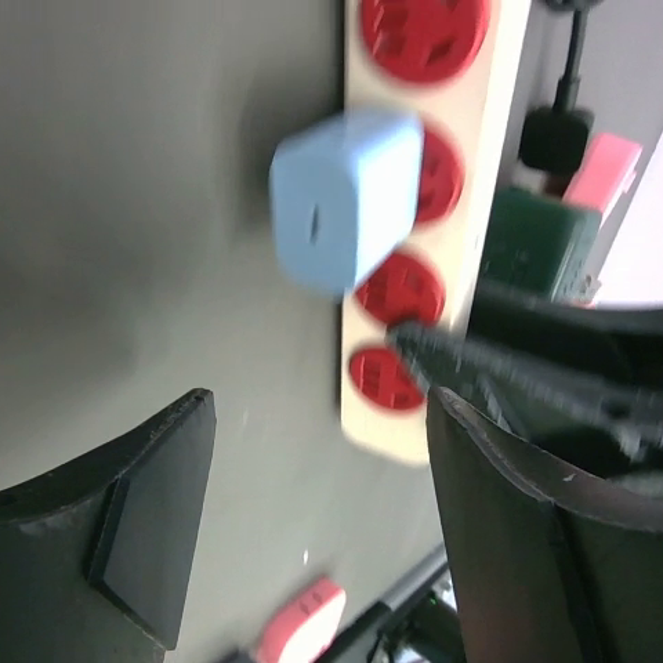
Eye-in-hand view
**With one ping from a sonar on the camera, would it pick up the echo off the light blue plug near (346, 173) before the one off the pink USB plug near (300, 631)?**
yes

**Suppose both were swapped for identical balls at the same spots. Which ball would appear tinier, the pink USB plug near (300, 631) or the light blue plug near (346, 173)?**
the pink USB plug

